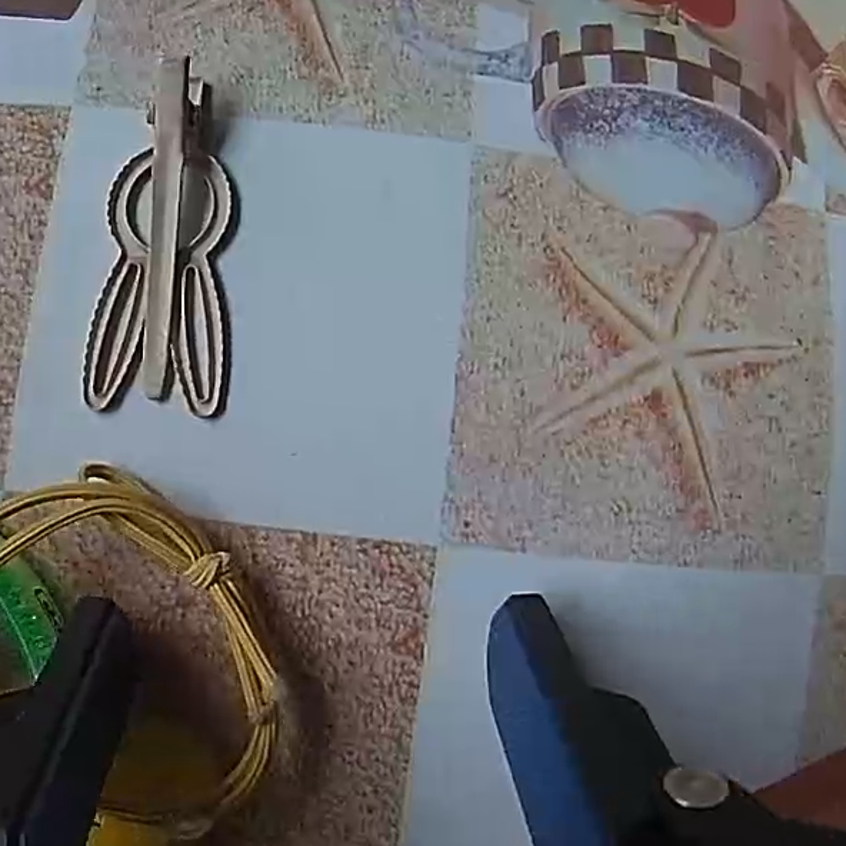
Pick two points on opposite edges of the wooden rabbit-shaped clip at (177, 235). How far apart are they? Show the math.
Real size: about 1.8 cm
Edges: (111, 232), (227, 238)
Size in pixels = sqrt((227 - 111)^2 + (238 - 232)^2) = 116 px
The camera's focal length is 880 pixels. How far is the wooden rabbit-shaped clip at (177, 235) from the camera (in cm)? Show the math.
Depth = focal length * real size / size in pixels = 880 * 1.8 / 116 = 13.7 cm
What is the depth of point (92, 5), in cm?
14.1
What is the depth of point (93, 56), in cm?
14.0
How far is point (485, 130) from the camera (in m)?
0.137
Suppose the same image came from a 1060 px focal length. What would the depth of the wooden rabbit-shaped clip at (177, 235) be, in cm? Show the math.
Depth = focal length * real size / size in pixels = 1060 * 1.8 / 116 = 16.4 cm
